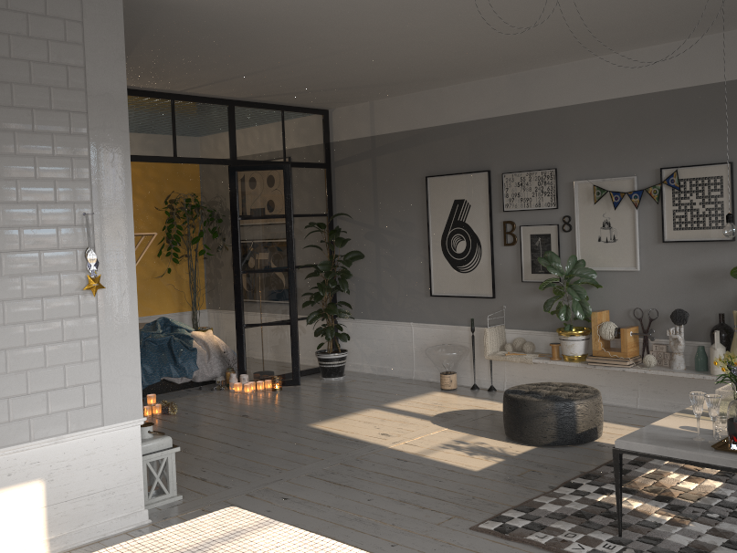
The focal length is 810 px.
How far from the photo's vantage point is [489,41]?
6.10m

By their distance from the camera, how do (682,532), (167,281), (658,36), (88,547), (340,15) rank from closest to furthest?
(682,532) → (88,547) → (340,15) → (658,36) → (167,281)

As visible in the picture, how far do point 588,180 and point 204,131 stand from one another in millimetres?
3803

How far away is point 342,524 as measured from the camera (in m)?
4.45

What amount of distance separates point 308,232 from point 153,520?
15.9ft

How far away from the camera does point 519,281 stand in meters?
7.56

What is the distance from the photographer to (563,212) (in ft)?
23.5

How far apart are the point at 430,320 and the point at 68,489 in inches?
184

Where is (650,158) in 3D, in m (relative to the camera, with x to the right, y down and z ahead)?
(2.32, -0.97, 6.54)

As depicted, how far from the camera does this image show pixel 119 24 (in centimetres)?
444

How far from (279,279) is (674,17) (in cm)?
459

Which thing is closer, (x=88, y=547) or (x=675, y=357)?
(x=88, y=547)

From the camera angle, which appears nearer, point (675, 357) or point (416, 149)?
point (675, 357)

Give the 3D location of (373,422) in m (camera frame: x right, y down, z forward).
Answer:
(0.04, 1.21, 6.72)

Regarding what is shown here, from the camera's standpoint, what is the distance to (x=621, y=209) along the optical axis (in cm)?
674

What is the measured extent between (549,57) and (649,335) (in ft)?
8.11

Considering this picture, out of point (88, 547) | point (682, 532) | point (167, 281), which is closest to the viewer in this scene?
point (682, 532)

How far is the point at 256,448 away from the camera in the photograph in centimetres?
610

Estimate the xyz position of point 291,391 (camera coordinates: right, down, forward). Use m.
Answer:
(-0.77, 1.16, 8.25)

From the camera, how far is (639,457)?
5.28 m

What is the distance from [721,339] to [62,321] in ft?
15.2

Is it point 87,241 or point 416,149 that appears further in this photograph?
point 416,149

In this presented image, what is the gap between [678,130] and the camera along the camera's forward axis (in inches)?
250
